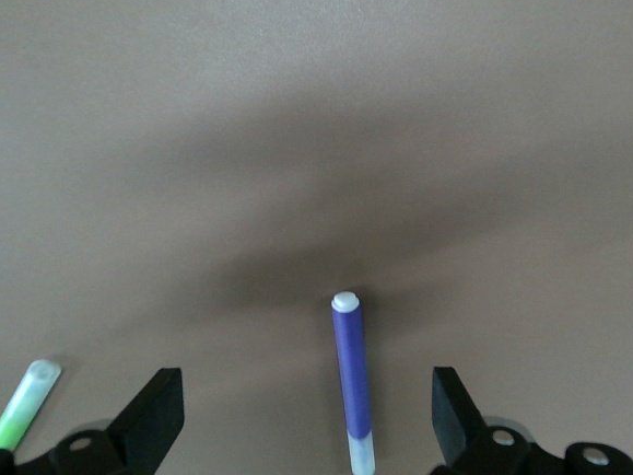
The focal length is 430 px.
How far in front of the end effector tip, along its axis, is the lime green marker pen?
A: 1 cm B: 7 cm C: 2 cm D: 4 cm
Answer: B
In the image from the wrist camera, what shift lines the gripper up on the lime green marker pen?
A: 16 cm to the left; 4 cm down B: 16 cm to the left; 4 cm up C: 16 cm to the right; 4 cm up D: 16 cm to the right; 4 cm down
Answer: A
